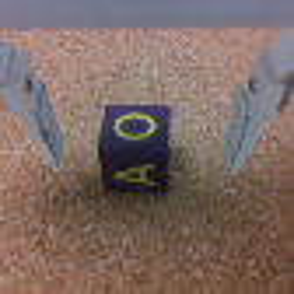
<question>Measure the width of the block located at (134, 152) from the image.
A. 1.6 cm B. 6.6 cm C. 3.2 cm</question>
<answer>C. 3.2 cm</answer>
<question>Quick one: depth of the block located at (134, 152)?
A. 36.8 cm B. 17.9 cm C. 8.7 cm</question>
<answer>B. 17.9 cm</answer>
